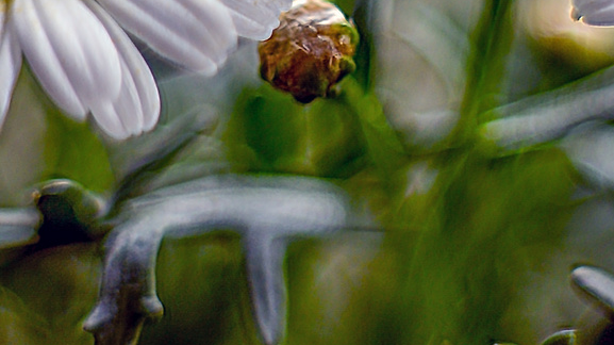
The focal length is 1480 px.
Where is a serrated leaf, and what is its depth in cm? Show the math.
Location: (188, 217)
Opposite edges: (82, 324), (326, 183)
Apparent size = sqrt((326 - 82)**2 + (324 - 183)**2) = 282 px
True size ~ 1.7 cm
Distance = focal length * true size / apparent size = 1480 * 1.7 / 282 = 8.9 cm
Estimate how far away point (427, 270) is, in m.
0.11
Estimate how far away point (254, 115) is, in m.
0.11
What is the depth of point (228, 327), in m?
0.11
